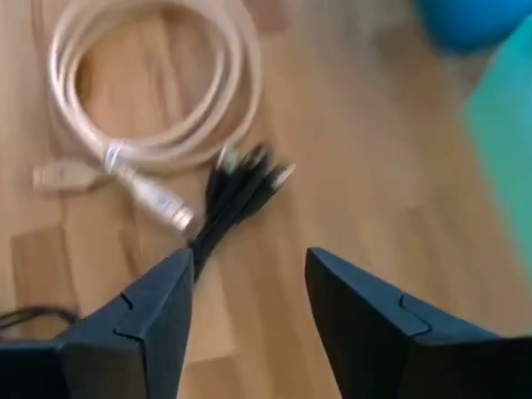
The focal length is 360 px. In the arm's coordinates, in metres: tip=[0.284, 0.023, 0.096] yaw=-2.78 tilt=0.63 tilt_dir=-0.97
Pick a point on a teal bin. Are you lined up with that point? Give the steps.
Teal bin: pixel (518, 105)
Going straight down, the gripper lands at: (271, 276)
Gap right in the image ≈ 0.124 m
Gap up in the image ≈ 0.078 m
Image right, in the arm's axes = (cos(yaw), sin(yaw)) = (cos(-2.78), sin(-2.78)) = (-0.935, -0.354)
Image up, in the arm's axes = (-sin(yaw), cos(yaw)) = (0.354, -0.935)
Move = gap right × image right + gap up × image up = 0.124 × (-0.935, -0.354) + 0.078 × (0.354, -0.935) = (-0.088, -0.117) m
Target = tip + move = (0.284, 0.023) + (-0.088, -0.117) = (0.196, -0.094) m
Length of the move = √((-0.088)² + (-0.117)²) = 0.146 m
Lined up (within 0.02 m)? 0.146 ≥ 0.02, so no
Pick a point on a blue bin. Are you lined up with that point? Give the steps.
Blue bin: pixel (469, 23)
Going straight down, the gripper lands at: (271, 276)
Gap right in the image ≈ 0.114 m
Gap up in the image ≈ 0.132 m
Image right, in the arm's axes = (cos(yaw), sin(yaw)) = (cos(-2.78), sin(-2.78)) = (-0.935, -0.354)
Image up, in the arm's axes = (-sin(yaw), cos(yaw)) = (0.354, -0.935)
Move = gap right × image right + gap up × image up = 0.114 × (-0.935, -0.354) + 0.132 × (0.354, -0.935) = (-0.060, -0.164) m
Target = tip + move = (0.284, 0.023) + (-0.060, -0.164) = (0.224, -0.141) m
Length of the move = √((-0.060)² + (-0.164)²) = 0.175 m
Lined up (within 0.02 m)? 0.175 ≥ 0.02, so no
